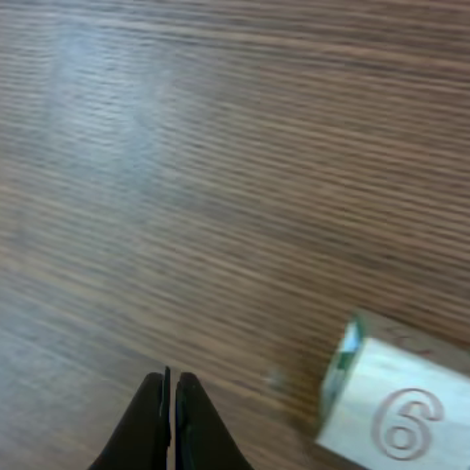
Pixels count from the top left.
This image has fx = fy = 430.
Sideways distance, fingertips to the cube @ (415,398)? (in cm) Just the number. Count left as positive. -5.4
